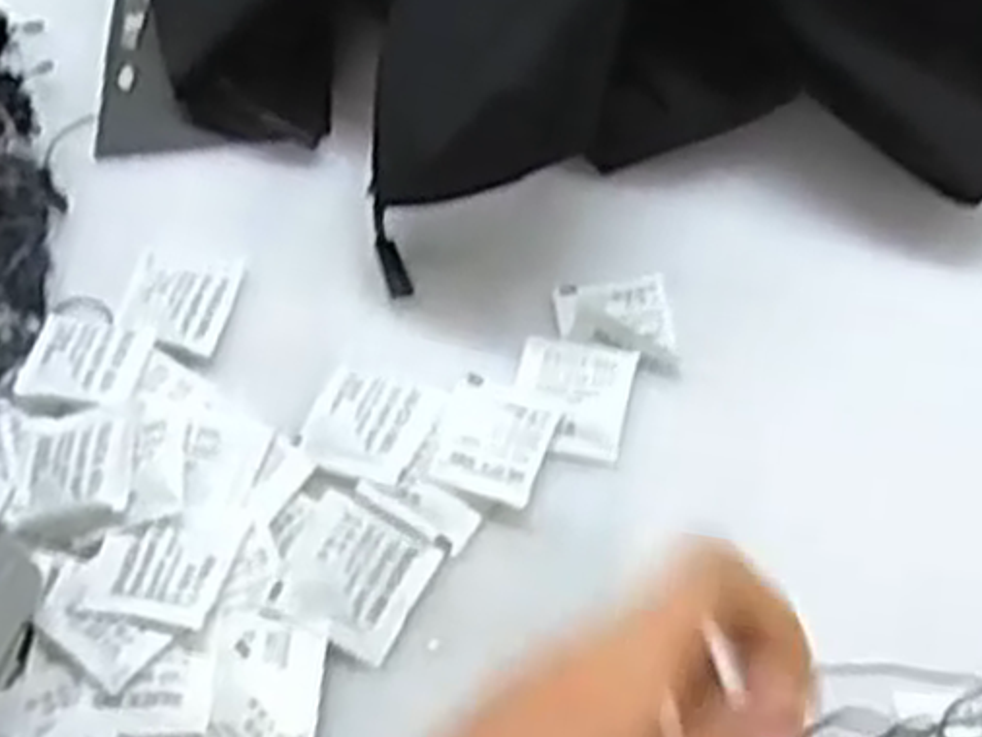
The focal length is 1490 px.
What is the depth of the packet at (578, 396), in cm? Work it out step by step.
Endpoints: (514, 382), (628, 405)
Actual size: about 4.0 cm
Apparent size = sqrt((628 - 514)^2 + (405 - 382)^2) = 116 px
Depth = focal length * actual size / apparent size = 1490 * 4.0 / 116 = 51.4 cm
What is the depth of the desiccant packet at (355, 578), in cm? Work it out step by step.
Endpoints: (272, 526), (413, 608)
Actual size: about 5.1 cm
Apparent size = sqrt((413 - 272)^2 + (608 - 526)^2) = 163 px
Depth = focal length * actual size / apparent size = 1490 * 5.1 / 163 = 46.6 cm
